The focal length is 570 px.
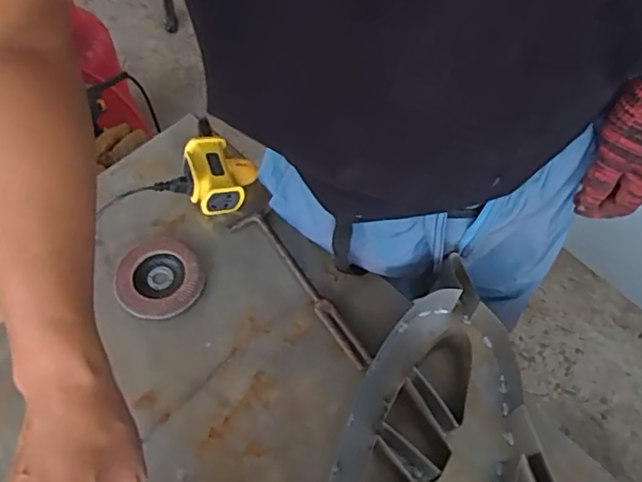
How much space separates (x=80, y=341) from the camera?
1.162 feet

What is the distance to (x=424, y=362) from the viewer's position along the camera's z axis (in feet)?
1.948

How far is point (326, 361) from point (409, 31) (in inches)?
14.62

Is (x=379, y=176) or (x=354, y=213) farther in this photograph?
(x=354, y=213)

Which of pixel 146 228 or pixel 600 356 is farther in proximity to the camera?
pixel 600 356

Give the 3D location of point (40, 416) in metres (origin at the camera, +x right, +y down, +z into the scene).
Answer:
(-0.171, 0.107, 0.344)

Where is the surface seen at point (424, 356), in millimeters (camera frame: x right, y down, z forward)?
(109, 121, 596)

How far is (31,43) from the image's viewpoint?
342mm

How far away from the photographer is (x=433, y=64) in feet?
1.066

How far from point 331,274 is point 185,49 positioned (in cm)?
148.9

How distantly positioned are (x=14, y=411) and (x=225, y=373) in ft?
0.686

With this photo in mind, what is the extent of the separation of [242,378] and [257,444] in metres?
0.067

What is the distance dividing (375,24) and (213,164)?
39.1 cm

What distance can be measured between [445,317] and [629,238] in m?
1.150

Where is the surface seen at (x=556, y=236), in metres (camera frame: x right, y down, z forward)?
(0.279, -0.005, 0.669)

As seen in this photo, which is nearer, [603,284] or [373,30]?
[373,30]

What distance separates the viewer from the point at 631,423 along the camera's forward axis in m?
1.311

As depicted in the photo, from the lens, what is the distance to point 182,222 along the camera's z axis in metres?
0.670

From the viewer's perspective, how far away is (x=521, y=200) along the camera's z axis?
57.3 centimetres

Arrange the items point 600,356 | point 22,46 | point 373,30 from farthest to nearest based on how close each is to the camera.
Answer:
point 600,356
point 22,46
point 373,30

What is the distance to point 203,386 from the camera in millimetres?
572

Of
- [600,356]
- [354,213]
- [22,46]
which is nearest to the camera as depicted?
[22,46]

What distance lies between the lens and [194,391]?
1.869 feet
